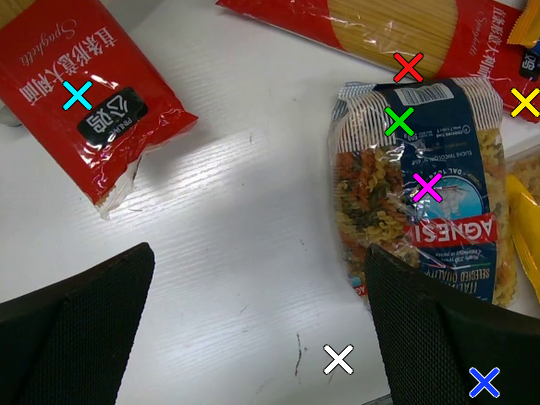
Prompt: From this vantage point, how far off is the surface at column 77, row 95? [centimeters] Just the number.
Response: 20.9

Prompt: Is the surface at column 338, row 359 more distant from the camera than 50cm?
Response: No.

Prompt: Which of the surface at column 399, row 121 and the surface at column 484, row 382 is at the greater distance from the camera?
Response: surface at column 399, row 121

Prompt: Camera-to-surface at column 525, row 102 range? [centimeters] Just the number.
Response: 30.6

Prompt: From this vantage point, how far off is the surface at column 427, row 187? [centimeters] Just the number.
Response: 26.5

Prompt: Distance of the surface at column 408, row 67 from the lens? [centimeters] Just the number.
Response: 30.3

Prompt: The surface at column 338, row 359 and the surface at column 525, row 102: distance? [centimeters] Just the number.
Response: 27.8

